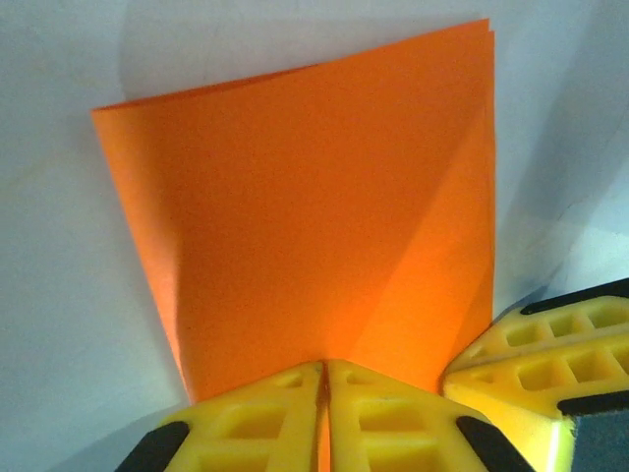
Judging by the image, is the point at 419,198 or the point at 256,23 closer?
the point at 256,23

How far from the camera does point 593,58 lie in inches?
5.14

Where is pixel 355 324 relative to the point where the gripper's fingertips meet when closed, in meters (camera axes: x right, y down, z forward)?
(0.008, -0.013, 0.002)

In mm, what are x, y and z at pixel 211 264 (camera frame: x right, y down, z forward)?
(-19, 5, 70)

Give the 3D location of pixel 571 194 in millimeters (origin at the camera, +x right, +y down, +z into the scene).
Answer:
(99, -16, 147)

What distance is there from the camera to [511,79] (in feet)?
0.352

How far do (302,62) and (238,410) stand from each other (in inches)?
2.54

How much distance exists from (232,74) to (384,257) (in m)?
0.055

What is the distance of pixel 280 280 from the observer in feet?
0.260

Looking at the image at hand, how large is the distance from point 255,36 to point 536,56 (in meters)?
0.090

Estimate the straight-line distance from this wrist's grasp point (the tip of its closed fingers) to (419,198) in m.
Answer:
0.051

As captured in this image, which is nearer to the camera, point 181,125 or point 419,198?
point 181,125

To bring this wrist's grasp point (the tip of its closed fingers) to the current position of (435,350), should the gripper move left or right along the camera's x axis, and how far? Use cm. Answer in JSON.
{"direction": "right", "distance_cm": 3.6}

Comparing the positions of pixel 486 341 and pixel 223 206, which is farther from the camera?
pixel 486 341

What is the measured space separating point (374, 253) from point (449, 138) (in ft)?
0.116

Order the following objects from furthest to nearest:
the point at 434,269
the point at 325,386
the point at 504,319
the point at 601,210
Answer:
the point at 601,210 > the point at 504,319 > the point at 434,269 > the point at 325,386

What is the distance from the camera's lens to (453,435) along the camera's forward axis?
59 millimetres

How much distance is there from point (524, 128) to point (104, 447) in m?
0.132

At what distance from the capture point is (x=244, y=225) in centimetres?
7.2

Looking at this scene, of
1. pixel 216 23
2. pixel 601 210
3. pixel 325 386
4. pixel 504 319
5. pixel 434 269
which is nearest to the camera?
pixel 216 23

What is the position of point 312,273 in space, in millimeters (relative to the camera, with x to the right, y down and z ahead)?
(-1, 8, 84)

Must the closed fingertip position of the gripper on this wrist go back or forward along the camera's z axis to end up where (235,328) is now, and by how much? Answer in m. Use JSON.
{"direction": "back", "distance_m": 0.018}

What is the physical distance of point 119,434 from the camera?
2.67 inches

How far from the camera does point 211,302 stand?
0.072m

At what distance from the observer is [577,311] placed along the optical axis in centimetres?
12.2

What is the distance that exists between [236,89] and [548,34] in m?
0.101

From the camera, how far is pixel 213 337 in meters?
0.074
